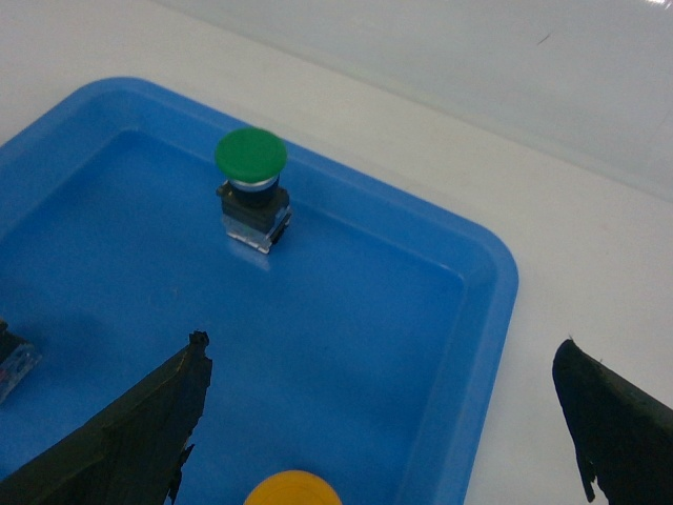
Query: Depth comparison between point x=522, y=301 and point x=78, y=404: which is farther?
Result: point x=522, y=301
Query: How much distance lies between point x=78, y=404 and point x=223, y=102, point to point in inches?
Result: 10.0 inches
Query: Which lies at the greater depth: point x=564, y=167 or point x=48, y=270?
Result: point x=564, y=167
